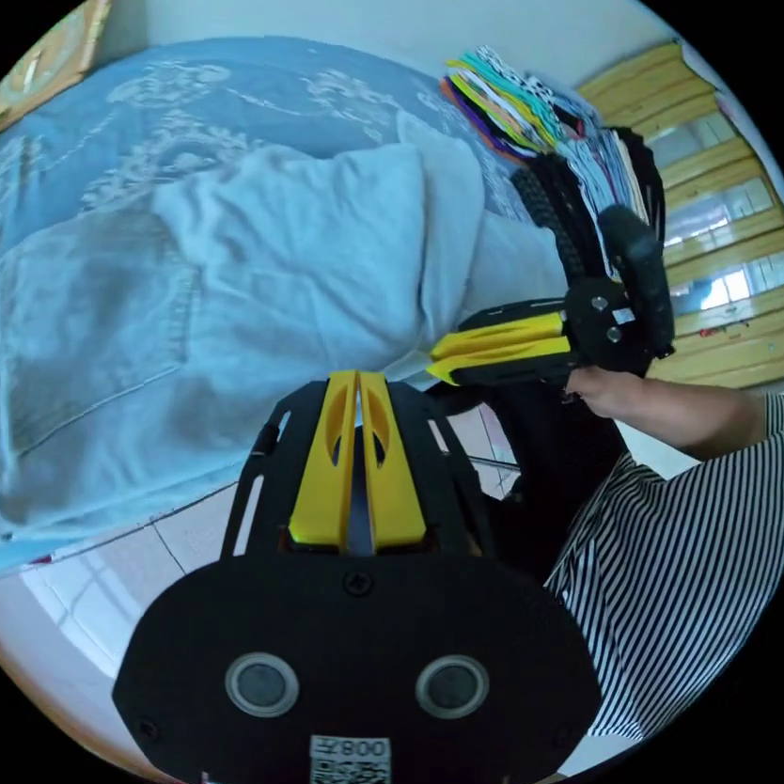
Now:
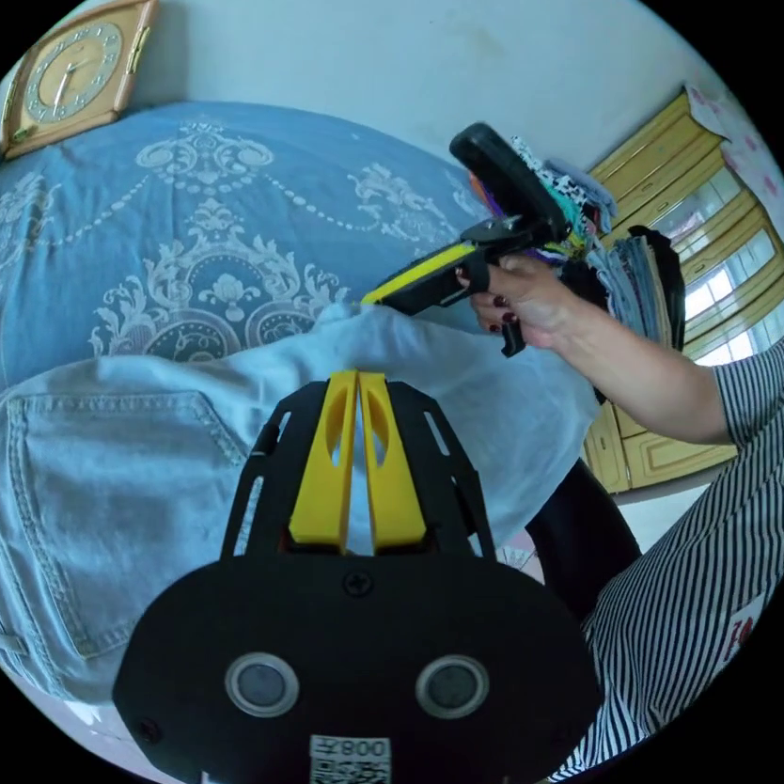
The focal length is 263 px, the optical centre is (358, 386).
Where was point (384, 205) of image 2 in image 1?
[336, 97]
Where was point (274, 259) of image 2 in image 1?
[228, 139]
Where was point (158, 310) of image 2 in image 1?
[131, 184]
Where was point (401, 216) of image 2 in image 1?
[355, 106]
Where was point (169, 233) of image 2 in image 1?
[140, 137]
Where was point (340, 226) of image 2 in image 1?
[289, 113]
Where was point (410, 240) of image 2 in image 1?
[361, 122]
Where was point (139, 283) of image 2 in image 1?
[116, 172]
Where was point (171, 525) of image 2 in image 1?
[126, 320]
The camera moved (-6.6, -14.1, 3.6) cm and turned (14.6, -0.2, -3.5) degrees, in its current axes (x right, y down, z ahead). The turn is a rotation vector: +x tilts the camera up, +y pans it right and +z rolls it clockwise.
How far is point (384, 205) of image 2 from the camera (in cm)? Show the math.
Match in image 1: (336, 97)
Lens distortion: too large to triangulate
Estimated depth ≈ 48.0 cm
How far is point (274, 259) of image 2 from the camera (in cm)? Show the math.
Match in image 1: (228, 139)
Lens distortion: too large to triangulate
Estimated depth ≈ 31.9 cm
